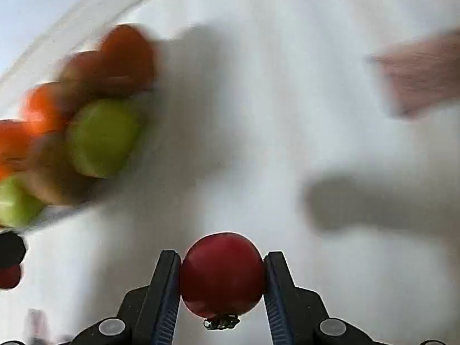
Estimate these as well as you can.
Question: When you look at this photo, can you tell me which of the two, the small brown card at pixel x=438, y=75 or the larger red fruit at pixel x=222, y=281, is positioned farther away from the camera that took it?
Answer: My answer is the small brown card.

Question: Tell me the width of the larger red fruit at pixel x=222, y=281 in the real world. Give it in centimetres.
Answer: Best guess: 3.1 cm.

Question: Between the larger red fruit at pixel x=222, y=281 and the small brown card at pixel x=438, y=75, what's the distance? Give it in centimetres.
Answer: That's roughly 16.5 cm.

